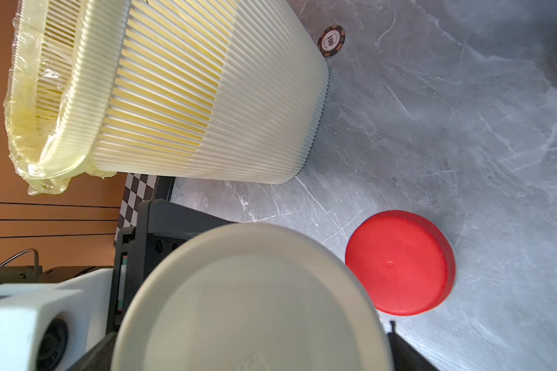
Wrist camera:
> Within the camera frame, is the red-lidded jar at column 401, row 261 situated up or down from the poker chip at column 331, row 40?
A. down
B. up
A
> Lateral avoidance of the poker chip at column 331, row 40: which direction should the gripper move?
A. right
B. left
B
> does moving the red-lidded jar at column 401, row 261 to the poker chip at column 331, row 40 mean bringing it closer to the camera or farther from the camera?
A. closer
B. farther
B
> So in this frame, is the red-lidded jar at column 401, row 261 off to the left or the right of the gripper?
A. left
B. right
B
